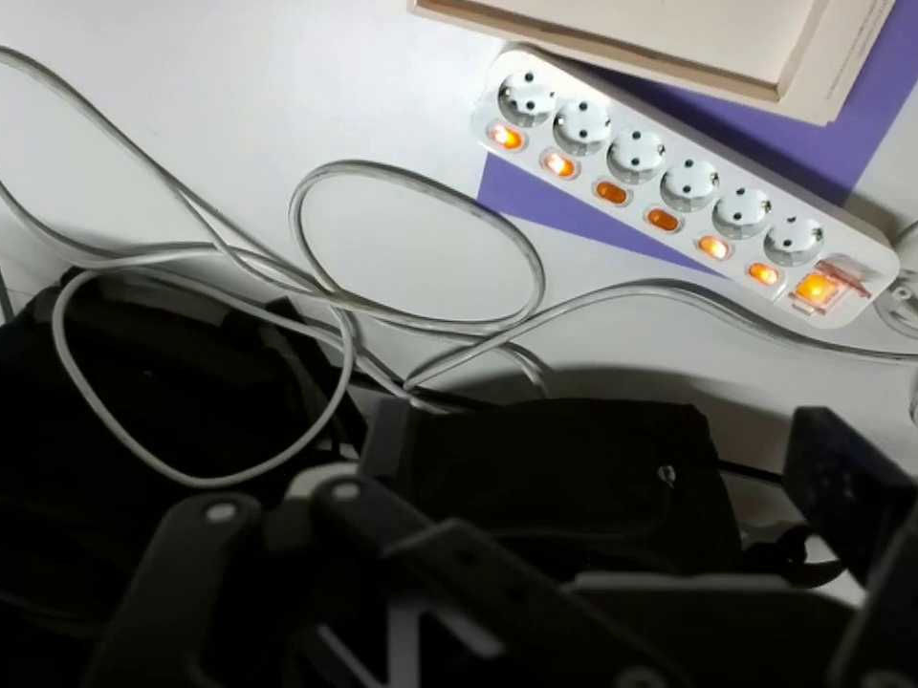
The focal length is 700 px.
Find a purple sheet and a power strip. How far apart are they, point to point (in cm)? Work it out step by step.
Purple sheet: pixel (818, 156), depth ~ 49.1 cm
Power strip: pixel (622, 156), depth ~ 49.4 cm
Offset in the image plane ~ 13.5 cm
Depth offset = 49.4 - 49.1 = 0.3 cm
Straight-line distance = sqrt(offset in the image plane**2 + depth offset**2) = sqrt(13.5**2 + 0.3**2) = 13.5 cm
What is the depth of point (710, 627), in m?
0.09
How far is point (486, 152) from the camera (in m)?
0.54
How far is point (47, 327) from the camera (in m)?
0.64
